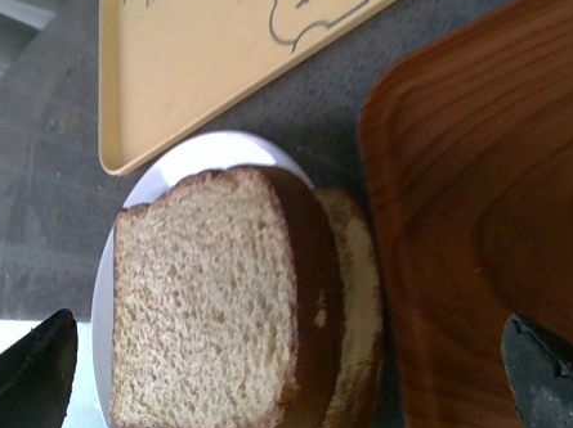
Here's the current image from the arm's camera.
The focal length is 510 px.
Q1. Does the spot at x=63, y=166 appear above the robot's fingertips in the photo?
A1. Yes.

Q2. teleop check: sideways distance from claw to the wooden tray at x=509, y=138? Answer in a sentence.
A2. The lateral shift required before the jaws line up with the wooden tray at x=509, y=138 is 9.8 cm right.

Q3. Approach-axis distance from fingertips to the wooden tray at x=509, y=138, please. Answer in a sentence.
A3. In the gripper's forward direction, the gap from the tips to the wooden tray at x=509, y=138 measures 11.9 cm.

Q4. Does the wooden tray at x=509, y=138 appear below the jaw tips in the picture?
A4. No.

